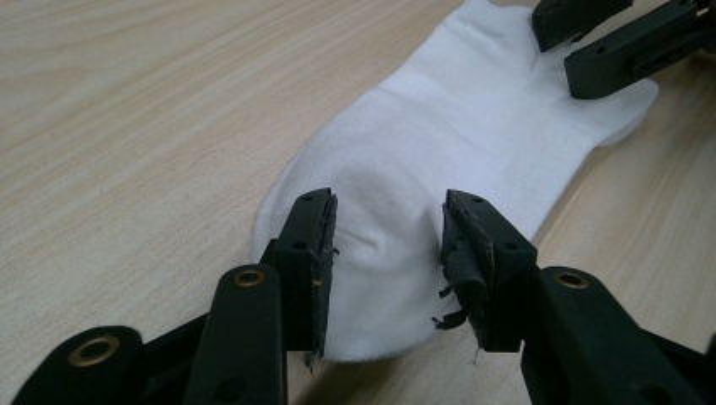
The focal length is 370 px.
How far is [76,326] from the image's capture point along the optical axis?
94 mm

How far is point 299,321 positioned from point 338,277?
0.075 feet

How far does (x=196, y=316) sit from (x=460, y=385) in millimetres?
76

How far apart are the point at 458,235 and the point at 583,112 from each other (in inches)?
4.19

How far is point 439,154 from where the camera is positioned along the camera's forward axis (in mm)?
123

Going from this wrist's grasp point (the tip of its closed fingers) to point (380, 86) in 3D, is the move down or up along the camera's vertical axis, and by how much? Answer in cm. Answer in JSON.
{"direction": "up", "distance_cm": 4.9}

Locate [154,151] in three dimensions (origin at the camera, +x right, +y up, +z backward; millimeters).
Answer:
(-69, 17, -123)

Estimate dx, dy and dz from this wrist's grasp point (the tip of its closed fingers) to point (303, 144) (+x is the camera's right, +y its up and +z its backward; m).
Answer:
(-0.030, 0.023, -0.022)

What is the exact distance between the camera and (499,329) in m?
0.074

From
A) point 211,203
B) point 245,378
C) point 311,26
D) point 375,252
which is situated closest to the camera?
point 245,378

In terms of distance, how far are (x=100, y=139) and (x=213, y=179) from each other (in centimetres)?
4.1

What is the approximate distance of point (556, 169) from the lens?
0.449ft

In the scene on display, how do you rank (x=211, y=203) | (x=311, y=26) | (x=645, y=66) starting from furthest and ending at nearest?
(x=311, y=26)
(x=645, y=66)
(x=211, y=203)

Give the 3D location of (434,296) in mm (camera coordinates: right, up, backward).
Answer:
(20, -24, -95)

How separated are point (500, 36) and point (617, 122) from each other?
0.063 m

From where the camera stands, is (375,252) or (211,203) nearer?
(375,252)

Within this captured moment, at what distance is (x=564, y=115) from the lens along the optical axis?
0.506 ft

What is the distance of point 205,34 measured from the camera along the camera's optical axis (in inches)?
6.07

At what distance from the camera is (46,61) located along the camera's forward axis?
5.26 inches

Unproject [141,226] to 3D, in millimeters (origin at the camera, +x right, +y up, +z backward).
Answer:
(-65, -7, -110)

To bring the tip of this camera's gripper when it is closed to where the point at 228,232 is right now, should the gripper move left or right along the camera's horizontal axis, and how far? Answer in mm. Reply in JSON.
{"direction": "left", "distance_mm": 50}

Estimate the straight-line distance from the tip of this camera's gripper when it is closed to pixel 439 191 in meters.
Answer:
0.016

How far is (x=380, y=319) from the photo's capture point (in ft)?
0.299

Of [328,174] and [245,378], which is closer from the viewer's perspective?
[245,378]

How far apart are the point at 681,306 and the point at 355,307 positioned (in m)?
0.119

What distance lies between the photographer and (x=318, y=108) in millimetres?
144

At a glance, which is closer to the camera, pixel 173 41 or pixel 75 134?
pixel 75 134
